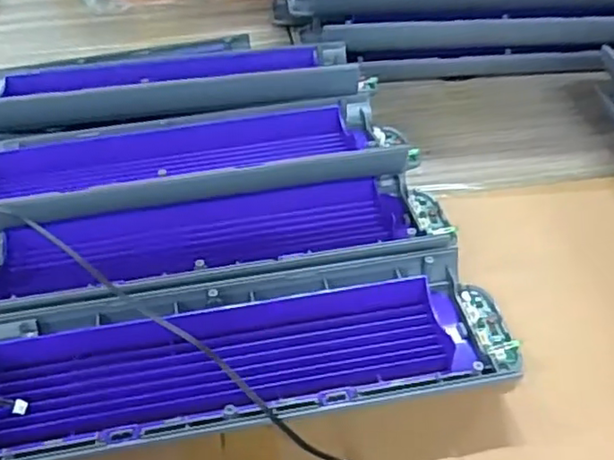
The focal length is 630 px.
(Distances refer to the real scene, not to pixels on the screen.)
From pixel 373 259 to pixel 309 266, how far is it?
3.6 cm

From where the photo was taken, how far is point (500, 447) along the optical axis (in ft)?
0.962

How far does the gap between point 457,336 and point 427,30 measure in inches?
11.09

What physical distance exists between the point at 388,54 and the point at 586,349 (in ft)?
0.934

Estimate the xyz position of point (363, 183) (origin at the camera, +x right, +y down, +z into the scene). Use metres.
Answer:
(0.035, -0.029, 0.401)

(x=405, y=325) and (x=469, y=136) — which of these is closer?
(x=405, y=325)

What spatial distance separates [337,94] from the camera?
0.424 metres

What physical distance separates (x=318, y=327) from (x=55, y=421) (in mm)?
136

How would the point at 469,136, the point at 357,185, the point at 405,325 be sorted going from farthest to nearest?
1. the point at 469,136
2. the point at 357,185
3. the point at 405,325

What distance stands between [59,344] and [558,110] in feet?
1.362

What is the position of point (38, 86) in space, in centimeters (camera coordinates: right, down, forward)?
(-19.3, -10.2, 45.9)

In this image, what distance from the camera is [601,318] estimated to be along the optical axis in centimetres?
35.5

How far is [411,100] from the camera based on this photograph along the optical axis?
0.538 meters

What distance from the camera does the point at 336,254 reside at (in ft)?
1.151

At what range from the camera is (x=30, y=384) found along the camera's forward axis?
0.988 ft

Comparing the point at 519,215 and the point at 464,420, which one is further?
the point at 519,215

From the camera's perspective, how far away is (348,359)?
1.053 ft

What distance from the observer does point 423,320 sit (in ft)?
1.073

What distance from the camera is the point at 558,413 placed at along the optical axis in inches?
12.02

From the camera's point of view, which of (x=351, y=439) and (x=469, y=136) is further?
(x=469, y=136)

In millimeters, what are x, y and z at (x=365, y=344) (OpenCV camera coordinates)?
(30, 59, 325)

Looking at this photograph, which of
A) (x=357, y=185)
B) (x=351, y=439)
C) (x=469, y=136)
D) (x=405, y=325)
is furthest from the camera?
(x=469, y=136)

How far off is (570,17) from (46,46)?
1.517ft
